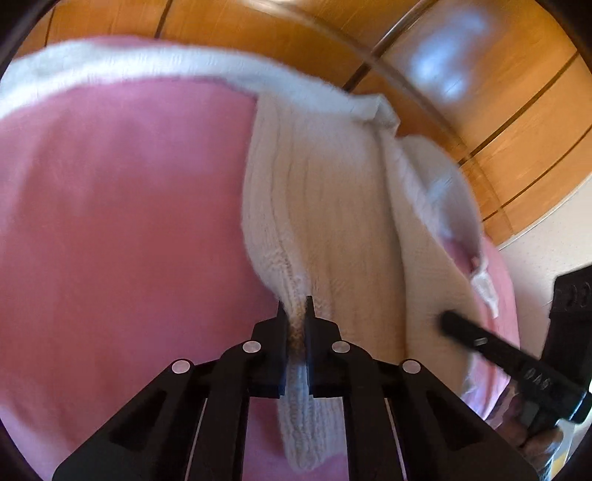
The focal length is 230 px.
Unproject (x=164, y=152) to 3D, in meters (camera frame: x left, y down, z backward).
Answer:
(0.103, -0.073, -0.146)

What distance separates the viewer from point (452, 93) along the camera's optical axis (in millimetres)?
329

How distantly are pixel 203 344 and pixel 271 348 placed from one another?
48mm

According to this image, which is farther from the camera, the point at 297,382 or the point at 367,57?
the point at 367,57

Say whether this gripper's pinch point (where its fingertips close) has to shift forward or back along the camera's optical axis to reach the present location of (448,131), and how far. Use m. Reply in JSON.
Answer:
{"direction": "forward", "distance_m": 0.287}

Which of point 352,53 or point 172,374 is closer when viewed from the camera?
point 172,374

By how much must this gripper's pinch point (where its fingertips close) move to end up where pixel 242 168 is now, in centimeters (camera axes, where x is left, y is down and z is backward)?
(4.4, -9.9, -4.8)

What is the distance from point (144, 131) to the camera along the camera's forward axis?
0.143m

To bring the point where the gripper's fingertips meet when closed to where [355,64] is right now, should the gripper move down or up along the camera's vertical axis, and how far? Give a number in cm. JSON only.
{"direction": "up", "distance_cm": 38.5}

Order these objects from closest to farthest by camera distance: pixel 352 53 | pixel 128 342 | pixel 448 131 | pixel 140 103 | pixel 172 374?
pixel 172 374, pixel 128 342, pixel 140 103, pixel 352 53, pixel 448 131

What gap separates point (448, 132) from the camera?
1.373 feet

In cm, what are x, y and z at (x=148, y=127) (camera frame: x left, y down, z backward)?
(12.7, -10.3, -14.7)

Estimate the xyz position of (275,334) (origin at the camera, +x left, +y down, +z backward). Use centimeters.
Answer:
(0.8, 3.7, -9.0)

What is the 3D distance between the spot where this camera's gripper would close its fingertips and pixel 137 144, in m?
0.171

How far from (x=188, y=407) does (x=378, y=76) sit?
52.4 centimetres

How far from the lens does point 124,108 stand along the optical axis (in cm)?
14.0

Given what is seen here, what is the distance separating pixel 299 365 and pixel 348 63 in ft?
1.563

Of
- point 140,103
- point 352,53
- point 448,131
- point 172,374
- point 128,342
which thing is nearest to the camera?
point 172,374

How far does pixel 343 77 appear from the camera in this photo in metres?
0.351

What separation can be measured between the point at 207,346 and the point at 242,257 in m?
0.060

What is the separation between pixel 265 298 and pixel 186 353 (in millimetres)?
59

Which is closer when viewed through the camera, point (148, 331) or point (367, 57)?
point (148, 331)

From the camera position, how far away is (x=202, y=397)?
0.209 feet

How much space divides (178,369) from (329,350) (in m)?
0.057

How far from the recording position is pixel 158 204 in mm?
128

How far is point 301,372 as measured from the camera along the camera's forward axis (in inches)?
4.11

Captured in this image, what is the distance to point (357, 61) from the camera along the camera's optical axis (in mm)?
319
